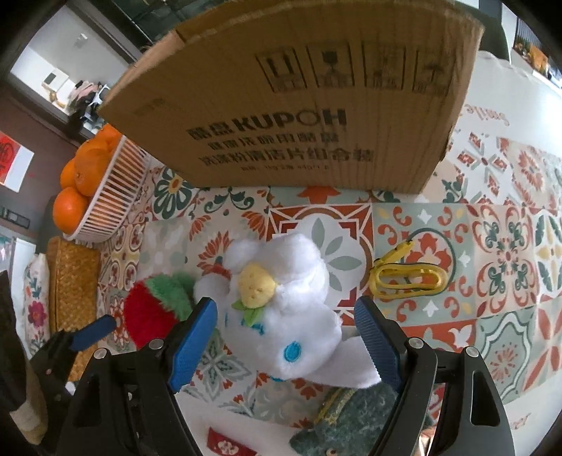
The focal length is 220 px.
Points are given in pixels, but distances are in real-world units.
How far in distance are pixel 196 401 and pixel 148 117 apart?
26.1cm

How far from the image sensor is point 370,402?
104 mm

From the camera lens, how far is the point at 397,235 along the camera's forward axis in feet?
0.513

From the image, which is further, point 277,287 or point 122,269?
point 122,269

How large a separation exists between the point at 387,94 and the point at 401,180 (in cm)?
8.3

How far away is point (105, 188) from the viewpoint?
21.6 centimetres

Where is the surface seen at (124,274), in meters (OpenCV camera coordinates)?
(-0.232, 0.048, 0.249)

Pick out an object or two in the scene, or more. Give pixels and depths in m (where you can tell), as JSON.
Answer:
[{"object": "cardboard box", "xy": [299, 105], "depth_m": 0.092}, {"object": "cord", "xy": [407, 276]}, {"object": "teal plush", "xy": [351, 421], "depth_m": 0.104}]

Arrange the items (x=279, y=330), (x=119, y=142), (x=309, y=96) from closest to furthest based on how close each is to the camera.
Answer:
(x=309, y=96)
(x=279, y=330)
(x=119, y=142)

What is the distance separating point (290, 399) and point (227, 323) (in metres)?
0.093

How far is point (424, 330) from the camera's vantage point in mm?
130

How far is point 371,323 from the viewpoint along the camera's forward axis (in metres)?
0.089

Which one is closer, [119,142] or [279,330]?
[279,330]

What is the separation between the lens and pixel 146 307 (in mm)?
142

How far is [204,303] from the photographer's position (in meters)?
0.107

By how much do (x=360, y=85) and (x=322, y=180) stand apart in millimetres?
101

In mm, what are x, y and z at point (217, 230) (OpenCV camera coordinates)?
(-67, -11, 211)

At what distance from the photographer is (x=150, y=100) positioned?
0.089m
